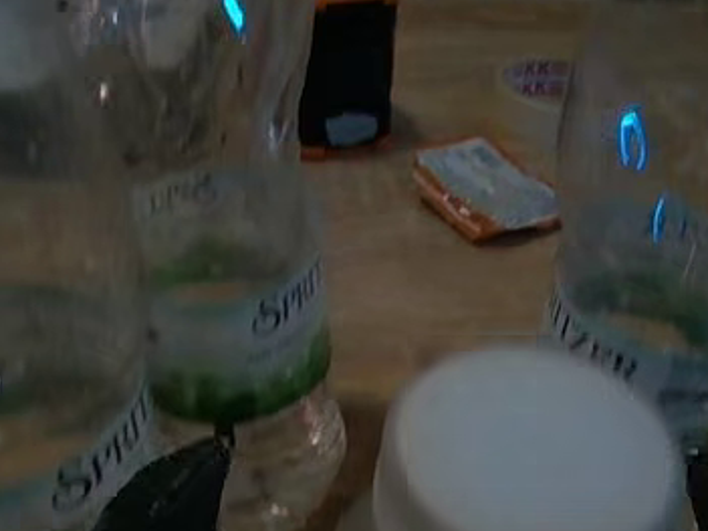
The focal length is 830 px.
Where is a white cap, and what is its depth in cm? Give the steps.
Position in the image: (531, 479)
Edges: (379, 461), (678, 521)
Size in the image = sqrt((678 - 379)^2 + (521 - 461)^2) = 305 px
True size: about 3.6 cm
Distance = focal length * true size / size in the image = 830 * 3.6 / 305 = 9.8 cm
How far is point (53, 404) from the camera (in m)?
0.151
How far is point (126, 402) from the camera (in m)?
0.166
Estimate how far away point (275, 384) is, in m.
0.233
